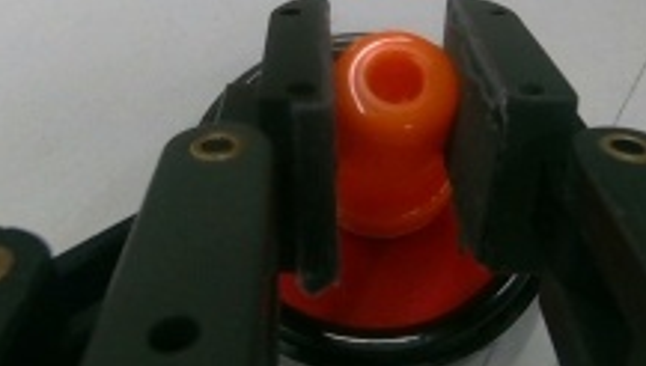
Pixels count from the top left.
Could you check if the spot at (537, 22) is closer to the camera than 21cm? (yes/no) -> yes
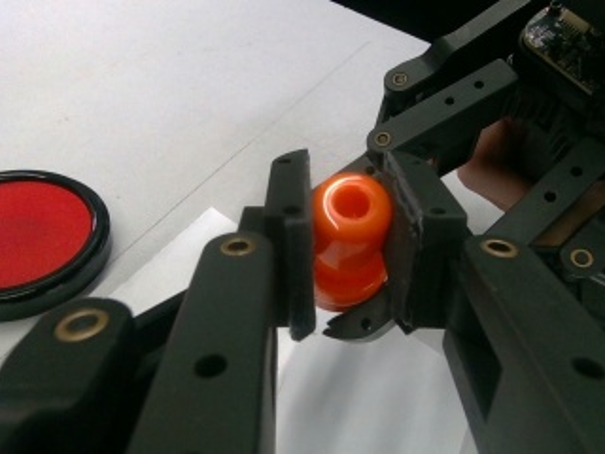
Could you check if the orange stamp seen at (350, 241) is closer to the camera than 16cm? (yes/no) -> yes
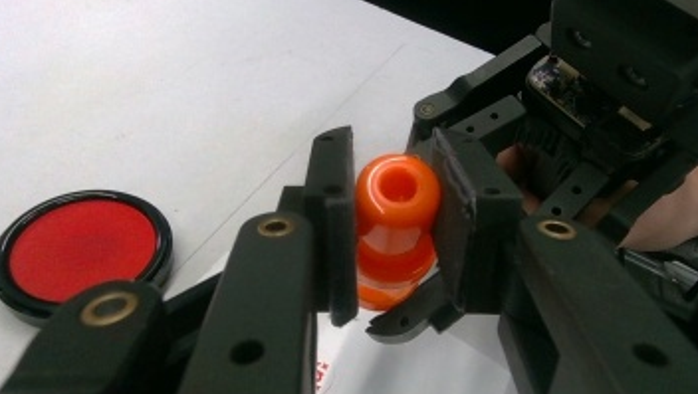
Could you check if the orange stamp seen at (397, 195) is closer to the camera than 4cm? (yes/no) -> no
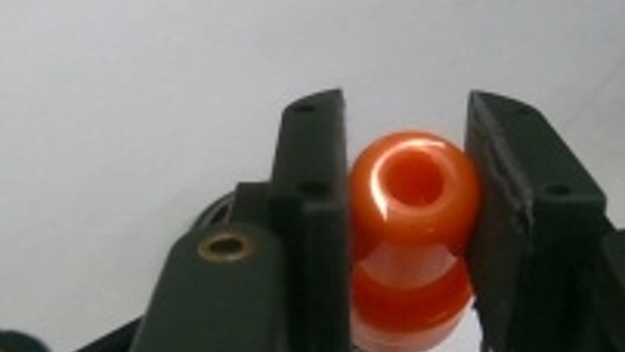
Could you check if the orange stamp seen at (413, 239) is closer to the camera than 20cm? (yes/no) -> yes
